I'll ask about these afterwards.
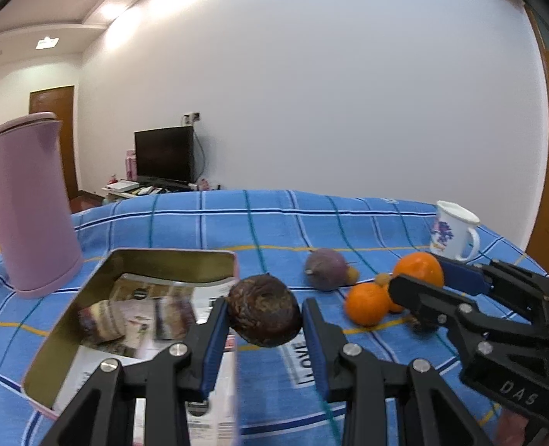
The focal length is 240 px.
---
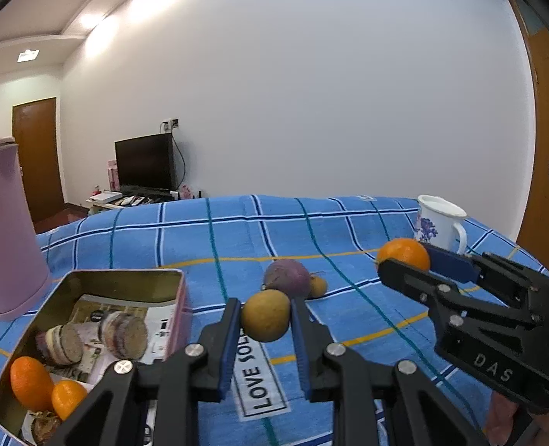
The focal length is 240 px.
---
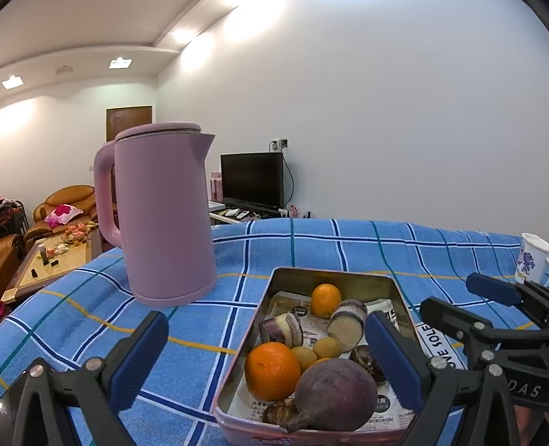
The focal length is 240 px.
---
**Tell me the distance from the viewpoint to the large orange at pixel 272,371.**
Somewhere near 5.3 inches.

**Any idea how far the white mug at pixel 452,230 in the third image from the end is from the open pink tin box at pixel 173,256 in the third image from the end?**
17.4 inches or so.

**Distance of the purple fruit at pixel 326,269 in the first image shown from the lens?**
The camera is 9.9 inches from the purple fruit at pixel 326,269 in the first image shown.

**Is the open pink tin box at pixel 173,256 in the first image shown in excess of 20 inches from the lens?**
No.

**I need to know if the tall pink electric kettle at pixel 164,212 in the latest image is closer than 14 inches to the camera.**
Yes.

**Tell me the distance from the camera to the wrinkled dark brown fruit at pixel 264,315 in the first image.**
3.9 inches.

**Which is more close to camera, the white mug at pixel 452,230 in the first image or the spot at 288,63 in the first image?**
The white mug at pixel 452,230 in the first image.

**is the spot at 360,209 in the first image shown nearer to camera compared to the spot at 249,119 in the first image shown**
Yes.

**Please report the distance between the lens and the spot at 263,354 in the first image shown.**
About 6.9 inches from the camera.

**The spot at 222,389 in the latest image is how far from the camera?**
Estimated at 4.6 inches.

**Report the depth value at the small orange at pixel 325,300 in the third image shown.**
It's roughly 9.6 inches from the lens.

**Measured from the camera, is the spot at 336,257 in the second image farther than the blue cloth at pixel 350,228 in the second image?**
No.

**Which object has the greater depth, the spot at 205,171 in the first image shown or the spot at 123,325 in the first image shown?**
Probably the spot at 205,171 in the first image shown.

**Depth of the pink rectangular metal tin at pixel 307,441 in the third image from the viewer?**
It's 3.6 inches away.

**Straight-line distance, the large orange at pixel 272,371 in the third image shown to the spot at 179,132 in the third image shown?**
My estimate is 10.0 inches.

